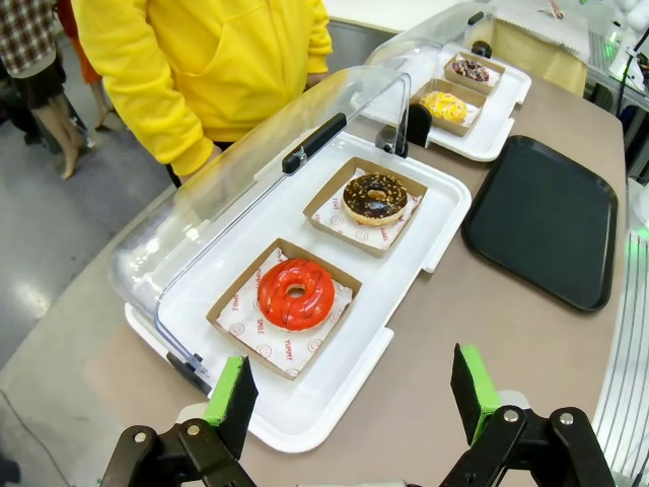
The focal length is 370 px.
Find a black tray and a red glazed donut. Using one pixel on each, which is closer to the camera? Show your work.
Black tray: at (542, 218), depth ≈ 53.5 cm
Red glazed donut: at (294, 314), depth ≈ 40.5 cm
Comparison: 40.5 < 53.5
Closer: red glazed donut
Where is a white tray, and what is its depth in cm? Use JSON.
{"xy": [296, 415], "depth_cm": 37.3}
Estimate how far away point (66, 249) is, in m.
1.68
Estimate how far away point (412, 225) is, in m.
0.52
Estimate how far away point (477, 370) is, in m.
0.12
